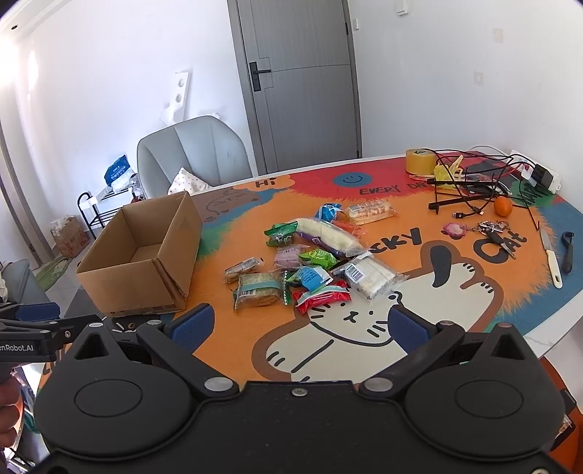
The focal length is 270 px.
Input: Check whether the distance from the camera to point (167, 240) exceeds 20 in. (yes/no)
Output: no
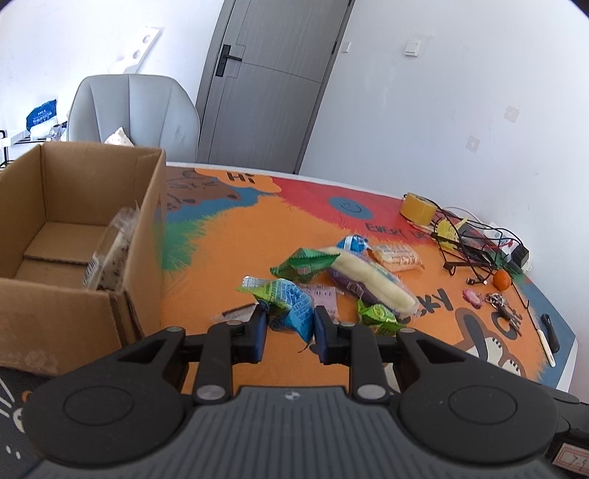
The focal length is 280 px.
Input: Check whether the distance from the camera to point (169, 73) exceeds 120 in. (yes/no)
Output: no
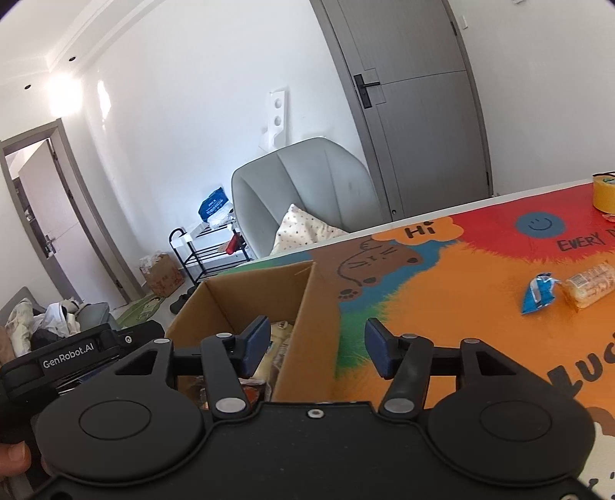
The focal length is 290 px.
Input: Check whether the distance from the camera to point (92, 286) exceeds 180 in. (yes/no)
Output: no
